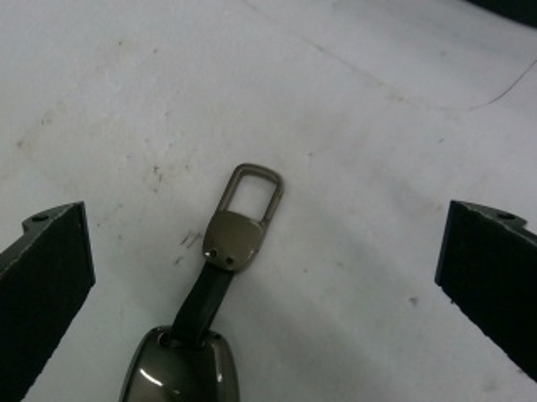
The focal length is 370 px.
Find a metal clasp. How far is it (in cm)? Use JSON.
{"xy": [235, 231], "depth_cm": 13.4}
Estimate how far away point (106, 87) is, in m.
0.172
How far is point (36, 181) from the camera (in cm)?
16.6
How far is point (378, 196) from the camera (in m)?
0.137
